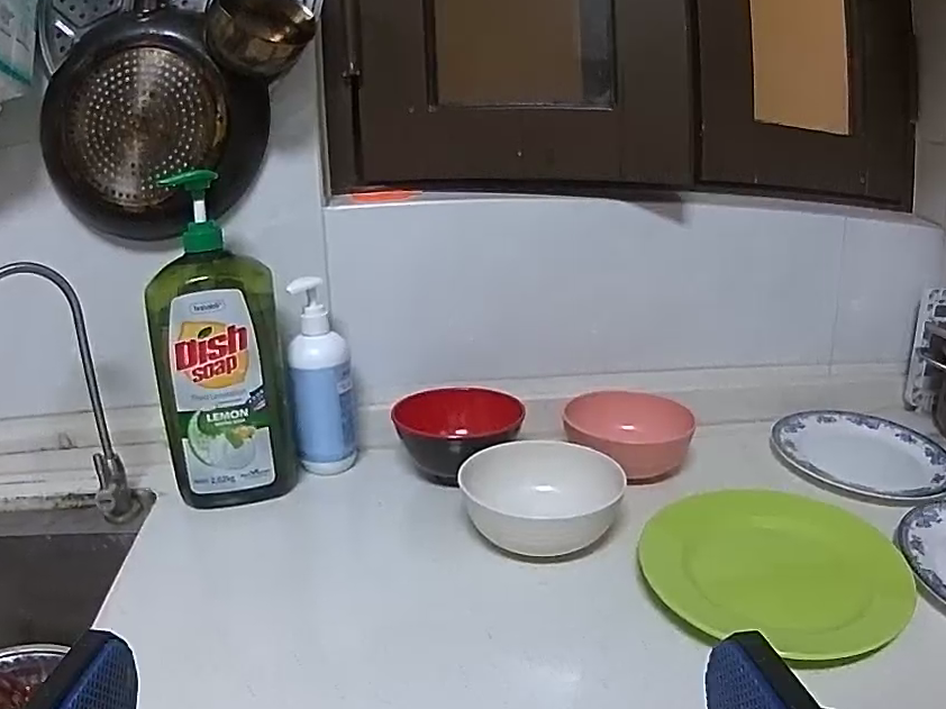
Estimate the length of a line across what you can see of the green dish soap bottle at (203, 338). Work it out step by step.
Real size ≈ 10.7 cm
Opposite edges: (152, 347), (278, 327)
Size in the image = sqrt((278 - 152)^2 + (347 - 327)^2) = 128 px
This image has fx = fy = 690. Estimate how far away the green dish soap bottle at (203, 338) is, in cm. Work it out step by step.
Depth = focal length * real size / size in the image = 690 * 10.7 / 128 = 57.7 cm
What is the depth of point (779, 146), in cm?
68.4
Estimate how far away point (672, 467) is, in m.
0.608
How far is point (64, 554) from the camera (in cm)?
59.9
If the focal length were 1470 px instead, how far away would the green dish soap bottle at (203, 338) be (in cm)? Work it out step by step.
Depth = focal length * real size / size in the image = 1470 * 10.7 / 128 = 122.9 cm
